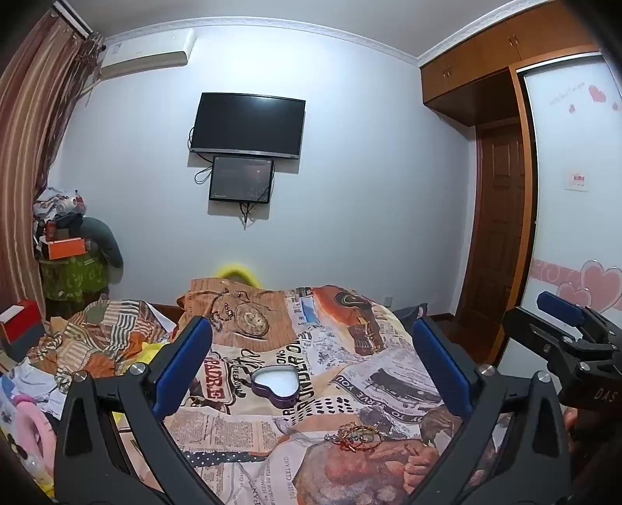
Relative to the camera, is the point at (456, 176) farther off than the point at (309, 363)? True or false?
True.
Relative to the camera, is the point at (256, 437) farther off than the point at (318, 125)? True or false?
False.
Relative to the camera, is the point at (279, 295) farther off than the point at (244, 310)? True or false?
True.
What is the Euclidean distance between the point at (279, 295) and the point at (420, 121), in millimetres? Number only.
1815
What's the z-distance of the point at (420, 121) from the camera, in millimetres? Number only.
1682
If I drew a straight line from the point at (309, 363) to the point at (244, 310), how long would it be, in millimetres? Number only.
345
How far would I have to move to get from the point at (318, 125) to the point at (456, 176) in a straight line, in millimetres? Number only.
1367
